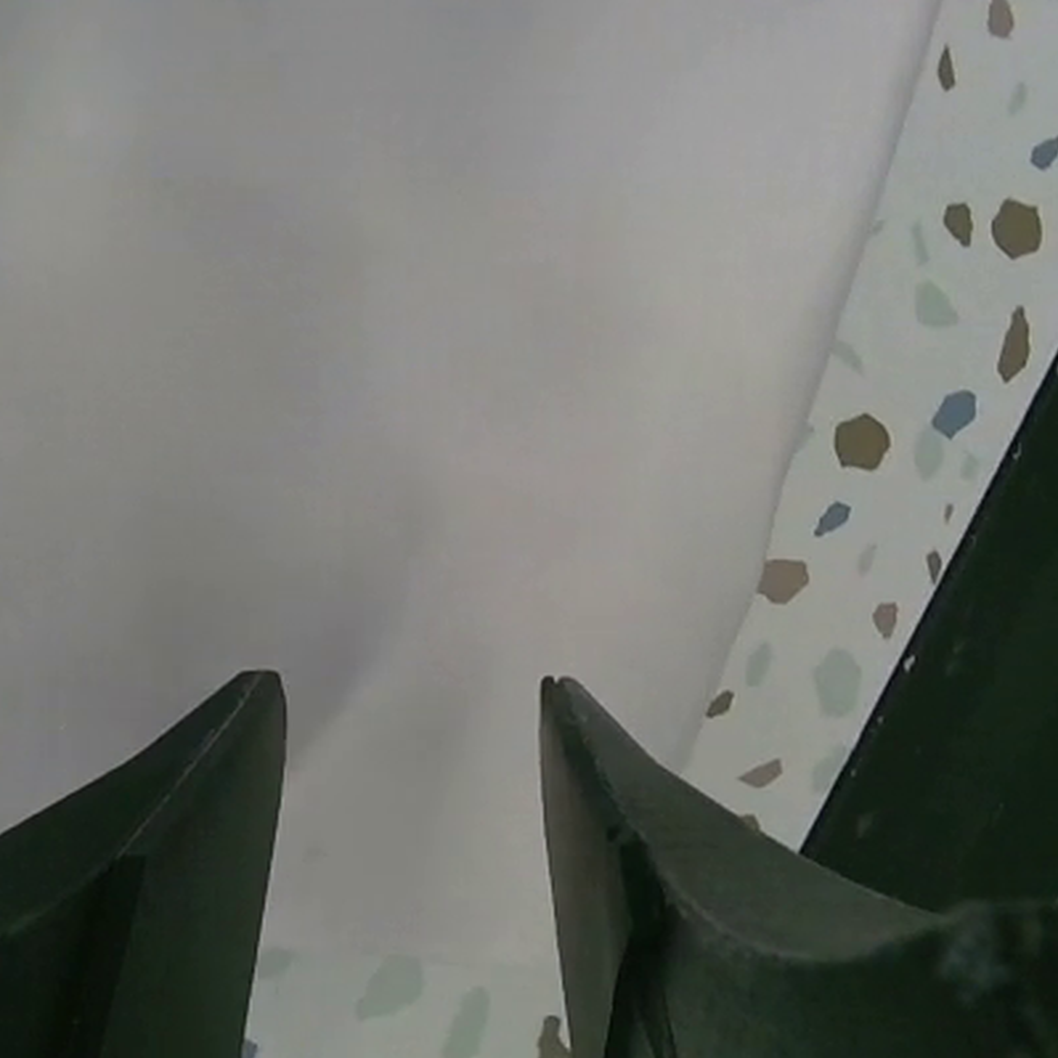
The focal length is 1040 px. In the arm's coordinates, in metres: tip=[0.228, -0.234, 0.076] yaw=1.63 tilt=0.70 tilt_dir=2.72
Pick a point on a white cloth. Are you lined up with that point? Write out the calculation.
White cloth: pixel (316, 279)
Spot straight below the gripper: (299, 571)
Error right in the picture: about 0.005 m
Error up in the picture: about 0.058 m
Picture right, in the arm's axes = (cos(yaw), sin(yaw)) = (cos(1.63), sin(1.63)) = (-0.059, 0.998)
Picture up, in the arm's axes = (-sin(yaw), cos(yaw)) = (-0.998, -0.059)
Move = error right * picture right + error up * picture up = 0.005 * (-0.059, 0.998) + 0.058 * (-0.998, -0.059) = (-0.058, 0.002) m
Target = tip + move = (0.228, -0.234) + (-0.058, 0.002) = (0.170, -0.232) m
Length of the move = sqrt((-0.058)^2 + 0.002^2) = 0.058 m
Lined up (within 0.02 m)? 0.058 >= 0.02, so no
